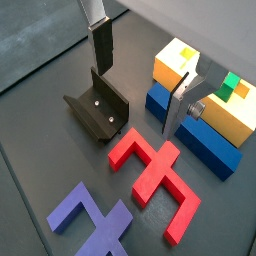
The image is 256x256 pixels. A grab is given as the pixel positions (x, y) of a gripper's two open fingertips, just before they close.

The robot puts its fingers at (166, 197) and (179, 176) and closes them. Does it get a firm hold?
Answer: Yes

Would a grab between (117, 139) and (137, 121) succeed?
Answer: No

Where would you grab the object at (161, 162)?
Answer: [[135, 166], [156, 146]]

